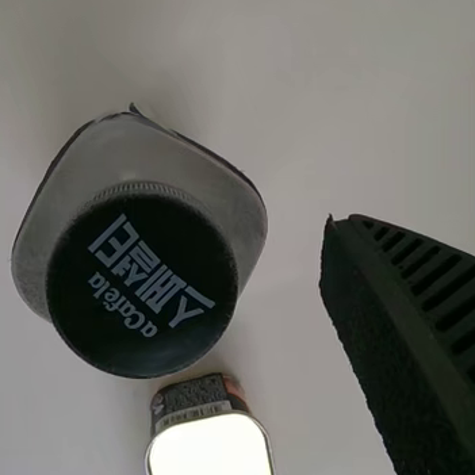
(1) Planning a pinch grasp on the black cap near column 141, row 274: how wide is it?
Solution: 3.8 centimetres
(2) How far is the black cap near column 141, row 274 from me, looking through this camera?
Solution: 10.6 centimetres
